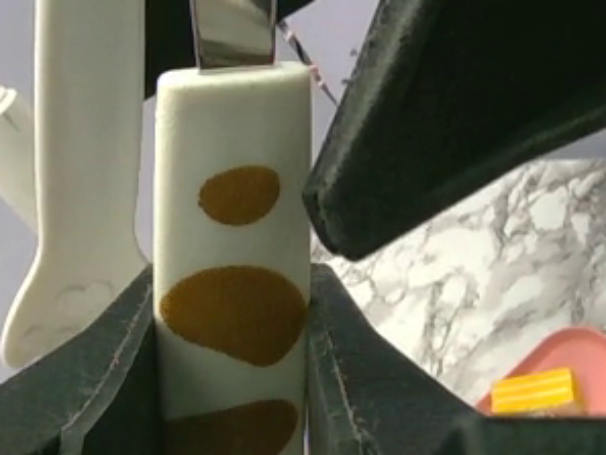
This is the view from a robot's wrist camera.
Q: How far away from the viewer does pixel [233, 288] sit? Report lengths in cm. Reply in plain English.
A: The camera sees pixel [233, 288] at a depth of 11.2 cm.
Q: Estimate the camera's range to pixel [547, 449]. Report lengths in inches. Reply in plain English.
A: Pixel [547, 449] sits 1.3 in from the camera.
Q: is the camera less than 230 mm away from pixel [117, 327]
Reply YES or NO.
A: YES.
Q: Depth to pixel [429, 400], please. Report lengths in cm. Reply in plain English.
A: Measured from the camera, pixel [429, 400] is 8.6 cm away.
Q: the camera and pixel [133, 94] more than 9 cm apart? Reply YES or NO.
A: YES.
